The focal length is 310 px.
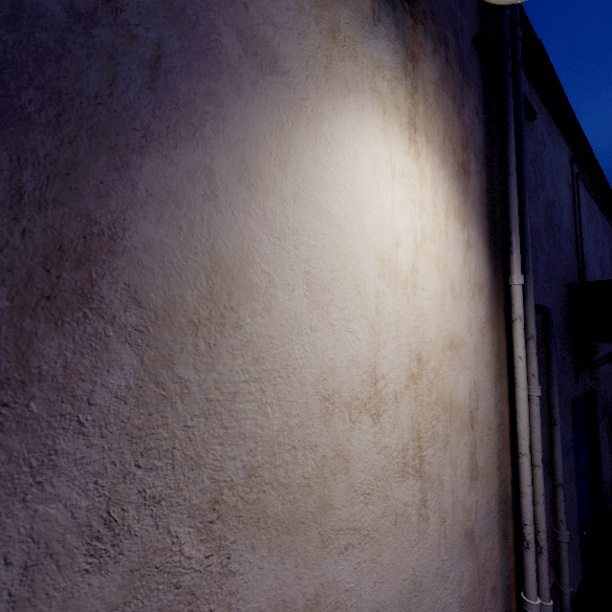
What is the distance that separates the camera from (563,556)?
1.85 m

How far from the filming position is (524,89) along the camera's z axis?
2377 mm

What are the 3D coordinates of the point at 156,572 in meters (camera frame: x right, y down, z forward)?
(-0.29, 0.51, 0.59)

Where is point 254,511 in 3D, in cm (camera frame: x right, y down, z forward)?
(-12, 48, 72)

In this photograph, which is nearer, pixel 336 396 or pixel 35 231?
pixel 35 231

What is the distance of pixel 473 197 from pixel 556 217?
5.73 ft

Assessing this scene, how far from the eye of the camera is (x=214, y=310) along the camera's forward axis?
0.69 meters

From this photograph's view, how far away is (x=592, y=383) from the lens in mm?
3250

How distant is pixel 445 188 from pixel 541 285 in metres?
1.49

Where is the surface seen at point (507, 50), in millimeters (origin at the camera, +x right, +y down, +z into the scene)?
(1176, -1494, 1787)

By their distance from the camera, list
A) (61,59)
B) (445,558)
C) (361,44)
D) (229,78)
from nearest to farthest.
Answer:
1. (61,59)
2. (229,78)
3. (361,44)
4. (445,558)

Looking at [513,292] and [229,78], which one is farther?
[513,292]

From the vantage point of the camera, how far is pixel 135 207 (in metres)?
0.61

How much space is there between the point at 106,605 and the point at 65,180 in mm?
749

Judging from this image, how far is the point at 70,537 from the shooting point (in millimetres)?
511

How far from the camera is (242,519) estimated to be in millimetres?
702

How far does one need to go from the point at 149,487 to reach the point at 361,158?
3.61 feet

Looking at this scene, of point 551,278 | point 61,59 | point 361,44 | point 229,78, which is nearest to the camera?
point 61,59

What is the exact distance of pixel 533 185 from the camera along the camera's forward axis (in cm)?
235

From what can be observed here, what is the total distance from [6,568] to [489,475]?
1793 mm

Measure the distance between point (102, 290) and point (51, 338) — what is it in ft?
0.36

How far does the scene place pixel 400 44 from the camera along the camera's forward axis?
127 centimetres

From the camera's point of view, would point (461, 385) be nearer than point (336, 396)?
No
